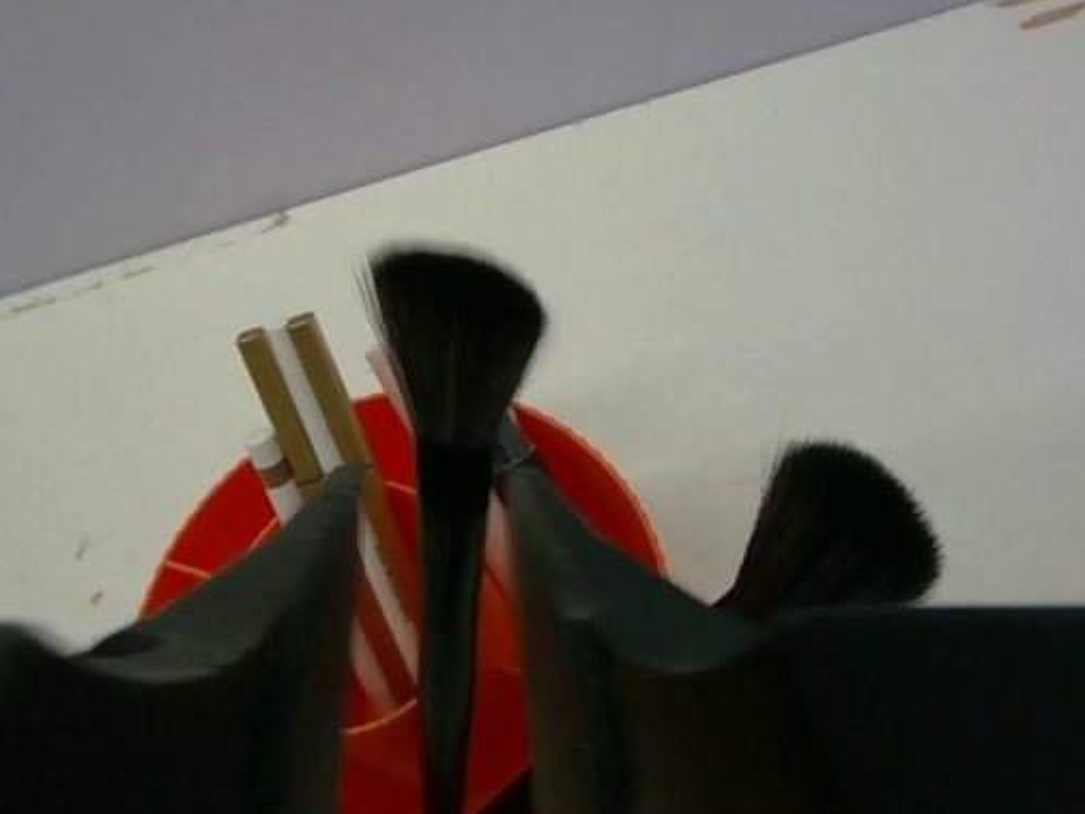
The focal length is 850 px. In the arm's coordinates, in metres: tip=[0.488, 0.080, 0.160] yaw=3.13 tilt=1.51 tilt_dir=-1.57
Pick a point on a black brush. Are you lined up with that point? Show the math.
Black brush: pixel (452, 349)
Going straight down, the gripper lands at: (578, 739)
Gap right in the picture ≈ 0.012 m (measured parallel to the ground, though from here the point appears left of the landing spot)
Gap up in the picture ≈ 0.006 m
Picture right, in the arm's axes = (cos(yaw), sin(yaw)) = (cos(3.13), sin(3.13)) = (-1.000, 0.012)
Picture up, in the arm's axes = (-sin(yaw), cos(yaw)) = (-0.012, -1.000)
Move = gap right · picture right + gap up · picture up = 0.012 · (-1.000, 0.012) + 0.006 · (-0.012, -1.000) = (-0.012, -0.006) m
Target = tip + move = (0.488, 0.080) + (-0.012, -0.006) = (0.476, 0.074) m
Distance to move = √((-0.012)² + (-0.006)²) = 0.013 m
Lined up (within 0.02 m)? 0.013 < 0.02, so yes
